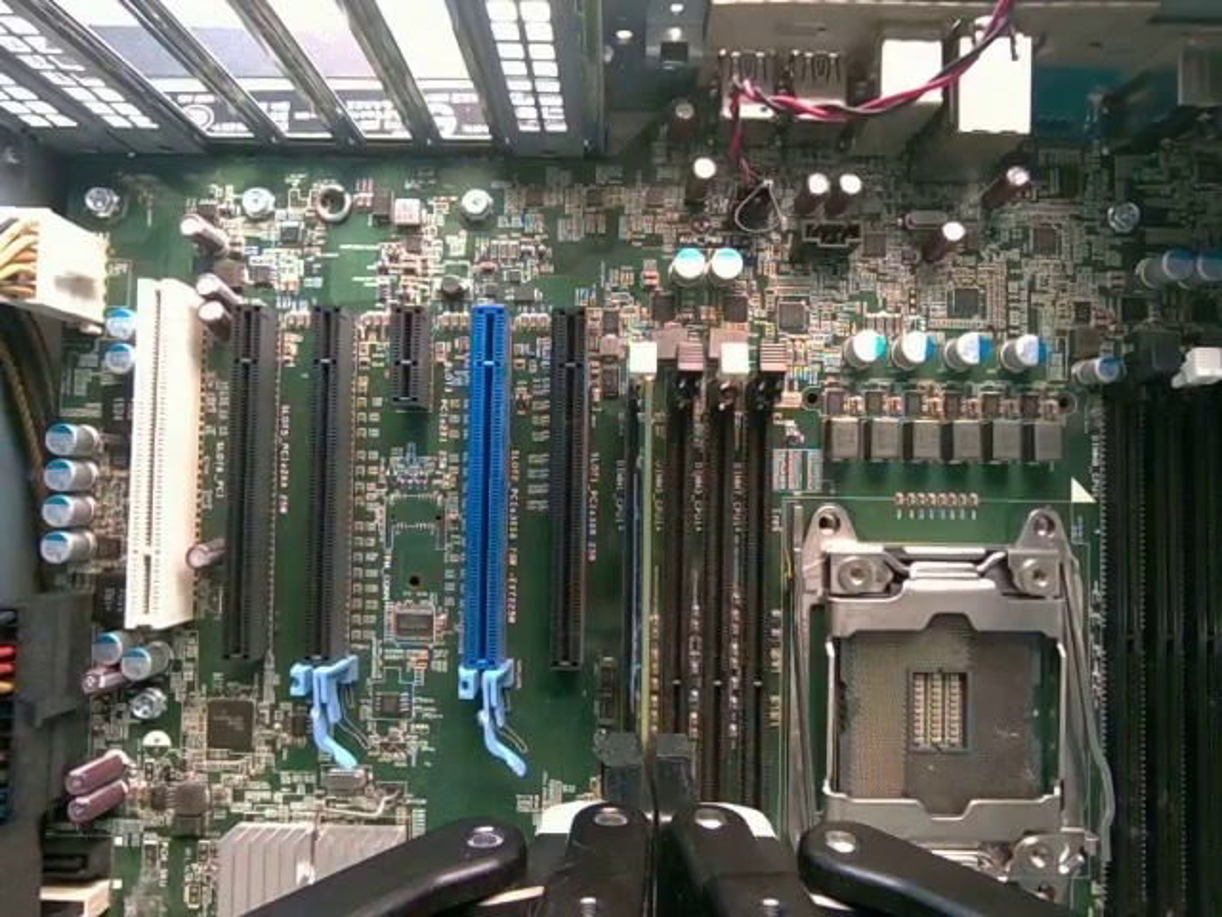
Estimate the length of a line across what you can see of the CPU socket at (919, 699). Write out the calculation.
Real size ≈ 7.6 cm
Opposite edges: (788, 697), (1090, 702)
Size in the image = sqrt((1090 - 788)^2 + (702 - 697)^2) = 302 px
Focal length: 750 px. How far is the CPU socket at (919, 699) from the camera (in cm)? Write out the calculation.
Depth = focal length * real size / size in the image = 750 * 7.6 / 302 = 18.9 cm
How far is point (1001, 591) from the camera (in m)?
0.19
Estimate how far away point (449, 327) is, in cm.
19.7
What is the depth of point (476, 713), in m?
0.19
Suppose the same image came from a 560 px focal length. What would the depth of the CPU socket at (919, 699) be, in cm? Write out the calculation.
Depth = focal length * real size / size in the image = 560 * 7.6 / 302 = 14.1 cm
